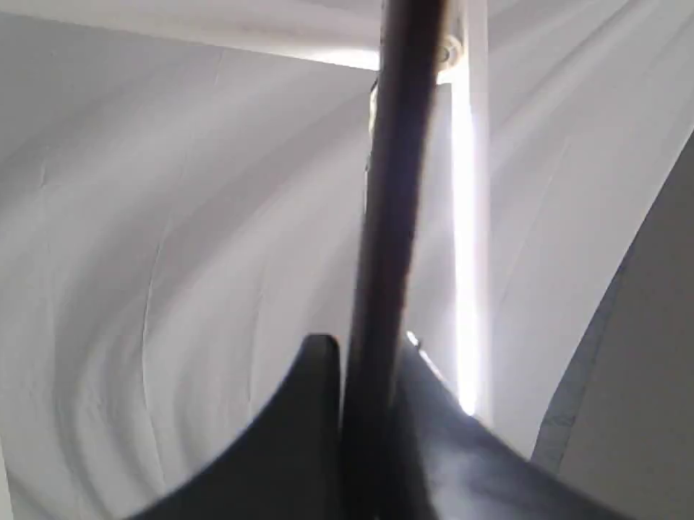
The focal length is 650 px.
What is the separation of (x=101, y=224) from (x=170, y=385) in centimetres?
45.2

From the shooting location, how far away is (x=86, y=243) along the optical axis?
1.41 m

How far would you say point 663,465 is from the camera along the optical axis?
3.05 metres

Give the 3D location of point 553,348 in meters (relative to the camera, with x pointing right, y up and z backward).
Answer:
(0.489, -0.209, -1.567)

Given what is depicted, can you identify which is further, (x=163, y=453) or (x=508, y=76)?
(x=163, y=453)

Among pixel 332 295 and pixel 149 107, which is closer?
pixel 149 107

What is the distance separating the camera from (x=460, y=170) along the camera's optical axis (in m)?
0.33

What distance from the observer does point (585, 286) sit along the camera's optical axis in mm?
1465

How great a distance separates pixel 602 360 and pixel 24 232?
2.41 meters

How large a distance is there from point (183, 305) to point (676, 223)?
2046 mm

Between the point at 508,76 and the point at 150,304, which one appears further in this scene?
the point at 150,304

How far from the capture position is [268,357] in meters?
1.59

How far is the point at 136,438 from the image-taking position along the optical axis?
67.33 inches

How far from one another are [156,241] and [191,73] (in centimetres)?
38.2

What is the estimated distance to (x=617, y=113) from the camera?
4.082 ft

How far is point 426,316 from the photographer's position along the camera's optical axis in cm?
146.9

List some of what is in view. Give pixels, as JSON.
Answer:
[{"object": "dark bar", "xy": [388, 216]}]

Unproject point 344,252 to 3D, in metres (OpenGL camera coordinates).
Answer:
(-0.006, 0.017, -1.440)
